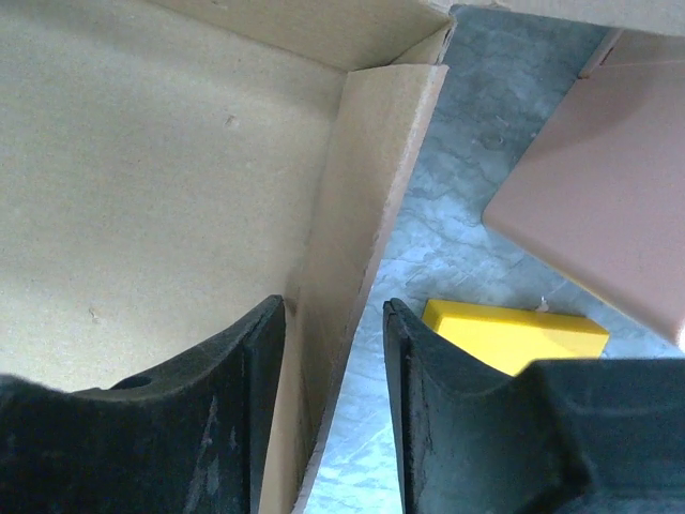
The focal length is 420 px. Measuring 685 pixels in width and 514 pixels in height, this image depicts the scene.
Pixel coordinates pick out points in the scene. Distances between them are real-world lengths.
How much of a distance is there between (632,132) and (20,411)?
150mm

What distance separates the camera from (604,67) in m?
0.146

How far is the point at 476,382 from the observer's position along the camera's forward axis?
0.237 feet

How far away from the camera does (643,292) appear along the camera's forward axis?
3.87 inches

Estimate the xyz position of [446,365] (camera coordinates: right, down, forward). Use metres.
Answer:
(0.019, 0.022, 0.084)

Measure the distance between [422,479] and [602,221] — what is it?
0.087 meters

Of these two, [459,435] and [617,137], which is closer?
[459,435]

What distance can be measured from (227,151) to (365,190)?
5.7cm

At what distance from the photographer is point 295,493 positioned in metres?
0.126

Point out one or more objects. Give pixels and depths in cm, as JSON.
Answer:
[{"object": "yellow block", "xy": [514, 330], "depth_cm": 17.5}]

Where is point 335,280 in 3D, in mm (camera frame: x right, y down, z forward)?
(-4, 7, 118)

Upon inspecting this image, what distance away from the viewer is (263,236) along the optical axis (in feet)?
0.490

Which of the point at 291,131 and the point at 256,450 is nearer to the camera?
the point at 256,450

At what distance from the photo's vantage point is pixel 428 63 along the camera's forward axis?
3.37 inches

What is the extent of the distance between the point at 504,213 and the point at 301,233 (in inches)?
2.97

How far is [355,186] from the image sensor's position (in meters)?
0.112

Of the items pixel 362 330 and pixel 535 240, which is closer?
pixel 535 240

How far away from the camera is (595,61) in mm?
151
